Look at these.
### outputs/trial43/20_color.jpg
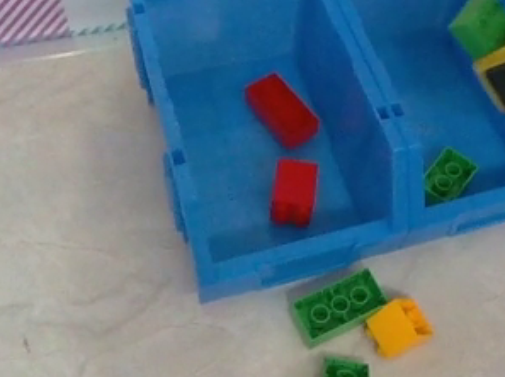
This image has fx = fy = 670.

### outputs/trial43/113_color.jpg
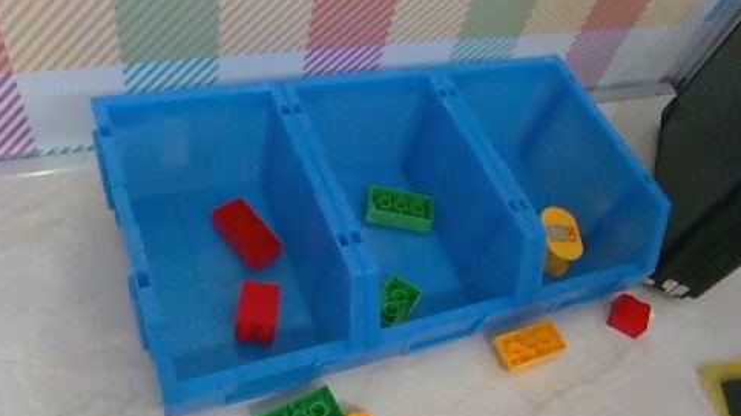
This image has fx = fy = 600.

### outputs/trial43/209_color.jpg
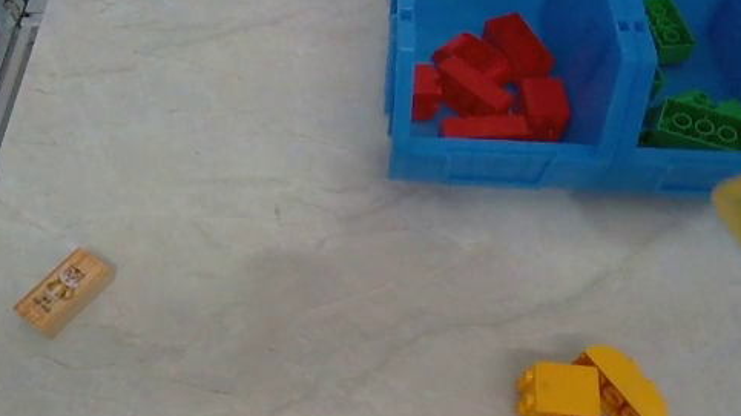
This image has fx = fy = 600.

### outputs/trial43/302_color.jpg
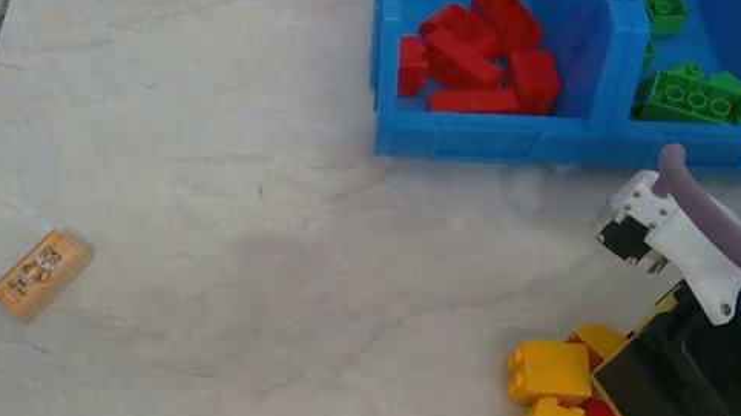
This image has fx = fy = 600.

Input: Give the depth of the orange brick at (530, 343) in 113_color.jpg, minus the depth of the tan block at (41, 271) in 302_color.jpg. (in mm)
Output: 154
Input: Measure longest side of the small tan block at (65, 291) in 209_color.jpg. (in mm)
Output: 63
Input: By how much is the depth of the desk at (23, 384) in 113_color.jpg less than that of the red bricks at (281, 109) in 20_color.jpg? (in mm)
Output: 114
